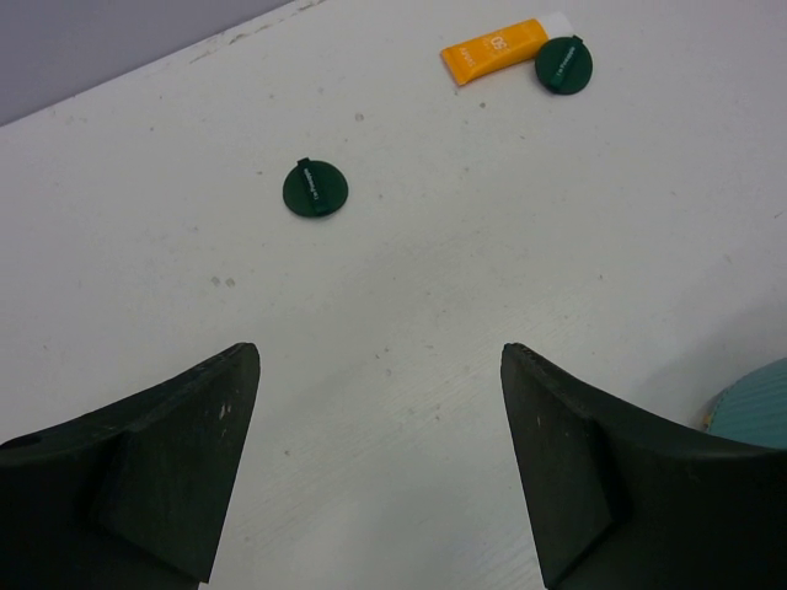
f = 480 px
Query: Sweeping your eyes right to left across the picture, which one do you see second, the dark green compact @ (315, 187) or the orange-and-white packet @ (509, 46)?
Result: The dark green compact
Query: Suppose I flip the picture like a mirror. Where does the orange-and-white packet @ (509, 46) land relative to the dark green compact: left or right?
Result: Left
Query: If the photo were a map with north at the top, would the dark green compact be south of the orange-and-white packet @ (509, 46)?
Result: Yes
